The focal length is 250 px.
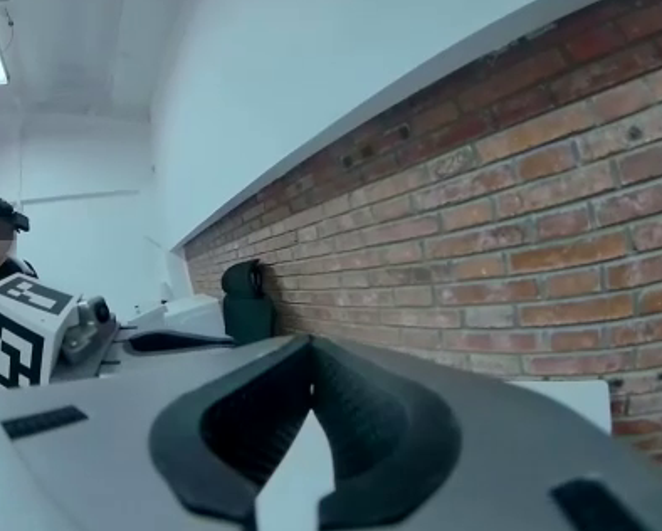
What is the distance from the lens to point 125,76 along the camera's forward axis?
59.87 inches

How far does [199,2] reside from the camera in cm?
86.9

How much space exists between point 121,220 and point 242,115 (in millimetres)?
2159

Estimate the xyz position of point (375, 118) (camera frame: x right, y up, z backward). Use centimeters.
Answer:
(11.8, 37.3, -57.6)

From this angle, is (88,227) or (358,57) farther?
(88,227)

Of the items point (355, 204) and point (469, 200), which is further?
point (355, 204)

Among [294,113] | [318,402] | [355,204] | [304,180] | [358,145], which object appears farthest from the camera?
[304,180]

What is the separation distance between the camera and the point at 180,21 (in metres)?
1.112

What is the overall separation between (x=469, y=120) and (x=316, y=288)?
0.702 m

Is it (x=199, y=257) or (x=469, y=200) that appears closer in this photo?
(x=469, y=200)

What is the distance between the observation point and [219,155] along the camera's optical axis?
96.4 centimetres

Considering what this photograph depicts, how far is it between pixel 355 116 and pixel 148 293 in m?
2.544

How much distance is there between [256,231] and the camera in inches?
45.16

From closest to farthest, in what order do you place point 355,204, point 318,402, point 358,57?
point 318,402, point 358,57, point 355,204

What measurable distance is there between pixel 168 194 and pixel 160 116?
0.745m

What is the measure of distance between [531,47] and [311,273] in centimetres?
87.8

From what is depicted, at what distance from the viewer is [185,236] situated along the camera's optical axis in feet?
5.324

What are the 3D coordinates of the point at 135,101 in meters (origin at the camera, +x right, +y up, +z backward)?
(-2.101, 1.651, -1.914)

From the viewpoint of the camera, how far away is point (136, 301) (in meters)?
2.090

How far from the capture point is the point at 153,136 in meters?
2.056

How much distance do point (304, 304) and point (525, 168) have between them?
0.830 meters

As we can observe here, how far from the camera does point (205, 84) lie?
3.100ft

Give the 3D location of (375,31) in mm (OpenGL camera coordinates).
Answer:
(93, 454, -366)
